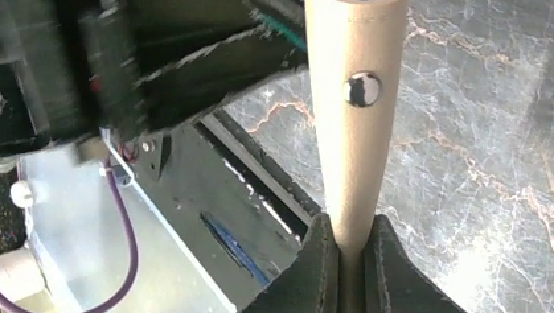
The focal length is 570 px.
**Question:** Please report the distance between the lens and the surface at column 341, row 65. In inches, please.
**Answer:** approx. 3.8 inches

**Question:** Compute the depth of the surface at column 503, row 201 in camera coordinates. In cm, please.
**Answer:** approx. 23.7 centimeters

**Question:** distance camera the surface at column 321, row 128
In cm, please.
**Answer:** approx. 10.8 centimeters

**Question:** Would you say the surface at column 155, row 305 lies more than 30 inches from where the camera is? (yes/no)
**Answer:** no

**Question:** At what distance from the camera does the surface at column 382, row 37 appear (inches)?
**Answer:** approx. 3.7 inches

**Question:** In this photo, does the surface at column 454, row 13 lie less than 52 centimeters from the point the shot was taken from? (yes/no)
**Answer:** yes

